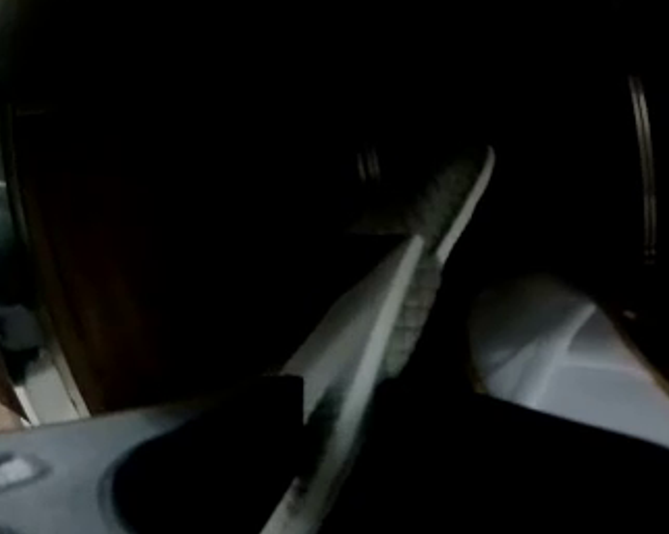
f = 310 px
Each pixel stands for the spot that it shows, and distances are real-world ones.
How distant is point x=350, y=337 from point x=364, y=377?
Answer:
Best guess: 0.014 m.
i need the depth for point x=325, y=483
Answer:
Depth: 0.091 m.
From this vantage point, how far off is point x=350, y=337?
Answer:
Estimated at 0.106 m.
